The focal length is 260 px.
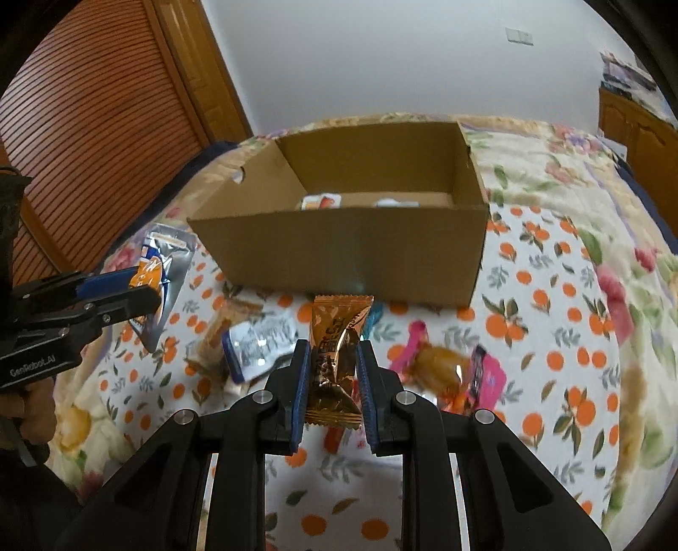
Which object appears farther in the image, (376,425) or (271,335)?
(271,335)

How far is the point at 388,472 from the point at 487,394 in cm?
10.3

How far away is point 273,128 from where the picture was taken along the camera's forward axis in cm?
172.6

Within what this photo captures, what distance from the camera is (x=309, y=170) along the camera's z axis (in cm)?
43.5

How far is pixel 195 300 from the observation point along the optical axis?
0.359 metres

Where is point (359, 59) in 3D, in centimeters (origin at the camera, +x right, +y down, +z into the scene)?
(16.7, -136.8, 116.9)

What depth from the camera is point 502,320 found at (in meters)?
0.223

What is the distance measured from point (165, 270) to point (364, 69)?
1.721 m

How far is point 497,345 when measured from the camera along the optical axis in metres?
0.208

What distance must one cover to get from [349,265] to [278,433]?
19.0cm

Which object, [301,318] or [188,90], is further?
[188,90]

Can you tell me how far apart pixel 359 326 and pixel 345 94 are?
1.781 m

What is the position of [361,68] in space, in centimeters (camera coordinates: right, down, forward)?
(18.5, -132.2, 122.1)

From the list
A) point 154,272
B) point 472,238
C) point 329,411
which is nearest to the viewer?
point 329,411

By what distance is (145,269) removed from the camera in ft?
0.479

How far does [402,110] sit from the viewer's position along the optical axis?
137.2 centimetres

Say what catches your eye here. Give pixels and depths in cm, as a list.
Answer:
- snack pouch [163, 271]: 14.5 cm
- cardboard box [339, 250]: 23.1 cm
- brown candy wrapper [337, 339]: 12.1 cm
- bedspread [551, 322]: 20.0 cm

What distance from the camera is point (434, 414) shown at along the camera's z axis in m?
0.069
